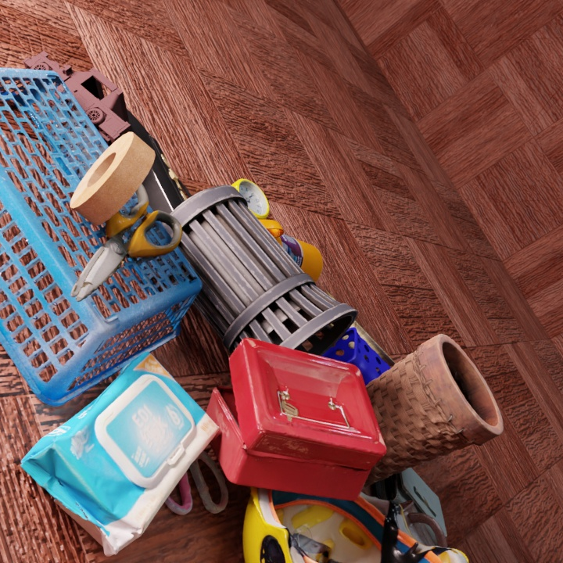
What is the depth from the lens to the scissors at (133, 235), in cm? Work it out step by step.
Edges: (162, 211), (78, 300)
True span parallel to the image plane ≈ 12.3 cm
Apparent span = √((162 - 78)² + (300 - 211)²) = 122 px
Focal length ≈ 720 px
Depth = focal length × true span / apparent span = 720 × 12.3 / 122 = 72.6 cm
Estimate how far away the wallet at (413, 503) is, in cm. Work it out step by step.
Edges: (389, 477), (447, 545)
True span parallel to the image plane ≈ 13.1 cm
Apparent span = √((447 - 389)² + (545 - 477)²) = 89 px
Depth = focal length × true span / apparent span = 720 × 13.1 / 89 = 106.0 cm
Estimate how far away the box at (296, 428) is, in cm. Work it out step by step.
Edges: (206, 411), (374, 413)
True span parallel to the image plane ≈ 17.6 cm
Apparent span = √((374 - 206)² + (413 - 411)²) = 168 px
Depth = focal length × true span / apparent span = 720 × 17.6 / 168 = 75.4 cm
